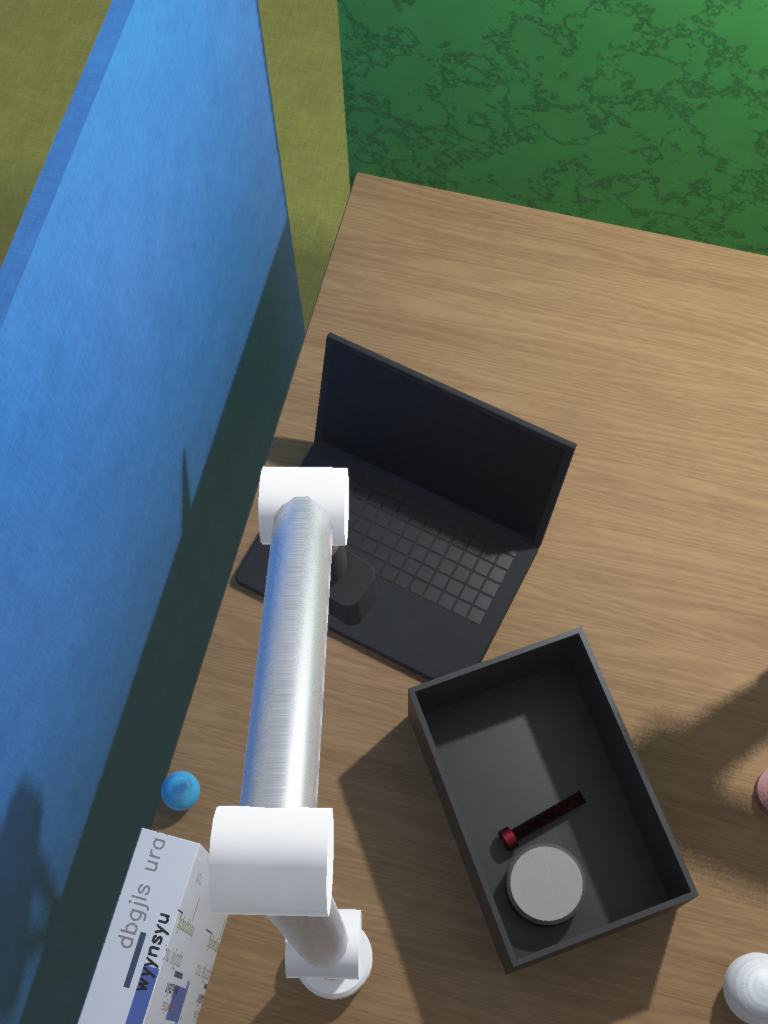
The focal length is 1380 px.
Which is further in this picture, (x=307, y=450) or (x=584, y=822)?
(x=307, y=450)

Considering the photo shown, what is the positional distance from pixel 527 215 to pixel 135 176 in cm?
64.8

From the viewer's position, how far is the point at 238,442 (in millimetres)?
2056

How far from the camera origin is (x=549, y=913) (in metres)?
1.460

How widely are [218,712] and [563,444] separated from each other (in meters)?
0.497

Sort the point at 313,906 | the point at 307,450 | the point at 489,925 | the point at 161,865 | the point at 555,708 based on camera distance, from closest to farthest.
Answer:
the point at 313,906 < the point at 161,865 < the point at 489,925 < the point at 555,708 < the point at 307,450

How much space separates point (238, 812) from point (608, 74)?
1065 millimetres

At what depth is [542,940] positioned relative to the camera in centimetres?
148.3

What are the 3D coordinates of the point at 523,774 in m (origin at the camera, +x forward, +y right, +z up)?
(1.551, 0.156, -0.294)

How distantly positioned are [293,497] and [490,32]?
72.9 centimetres

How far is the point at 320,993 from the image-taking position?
1.439m

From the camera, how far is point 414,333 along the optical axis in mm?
1768

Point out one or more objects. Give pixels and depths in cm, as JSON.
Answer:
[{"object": "bolt", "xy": [539, 821], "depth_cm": 151.2}, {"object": "can", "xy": [545, 885], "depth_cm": 147.1}]

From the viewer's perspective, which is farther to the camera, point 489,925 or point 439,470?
point 439,470

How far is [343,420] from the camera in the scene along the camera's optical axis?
5.393 ft

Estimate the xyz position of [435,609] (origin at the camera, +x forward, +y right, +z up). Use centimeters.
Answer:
(161.6, 6.0, -11.4)

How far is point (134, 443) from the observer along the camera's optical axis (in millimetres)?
1550

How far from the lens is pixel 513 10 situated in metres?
1.512
